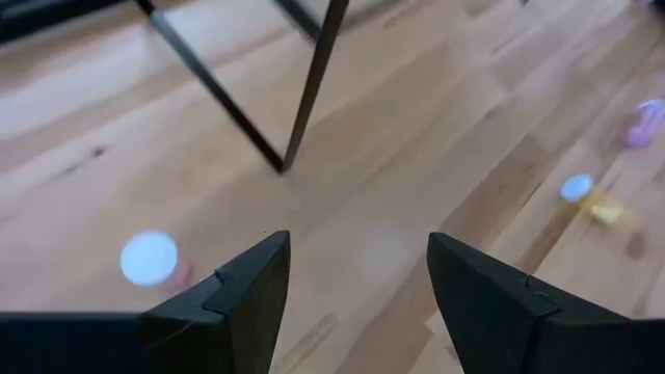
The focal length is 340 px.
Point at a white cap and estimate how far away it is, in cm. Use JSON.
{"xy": [149, 256], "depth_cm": 16.6}
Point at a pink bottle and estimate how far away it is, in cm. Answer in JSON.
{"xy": [640, 135], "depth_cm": 37.7}
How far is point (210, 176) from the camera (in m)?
0.269
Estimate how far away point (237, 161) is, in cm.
27.6
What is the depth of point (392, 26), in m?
0.354
